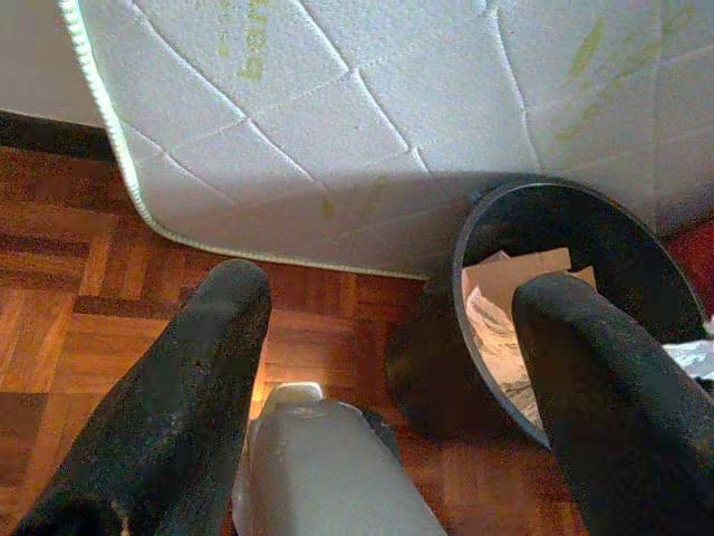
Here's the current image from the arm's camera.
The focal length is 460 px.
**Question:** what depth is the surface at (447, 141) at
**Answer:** 0.425 metres

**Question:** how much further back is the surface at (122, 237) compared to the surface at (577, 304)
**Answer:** 0.533 metres

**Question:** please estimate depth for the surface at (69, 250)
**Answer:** 0.596 metres

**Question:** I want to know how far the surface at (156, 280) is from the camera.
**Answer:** 0.608 metres

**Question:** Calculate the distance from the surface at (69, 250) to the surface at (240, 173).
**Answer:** 0.294 metres

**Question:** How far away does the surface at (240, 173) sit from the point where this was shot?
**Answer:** 0.472 metres

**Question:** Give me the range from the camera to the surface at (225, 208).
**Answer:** 0.535 metres

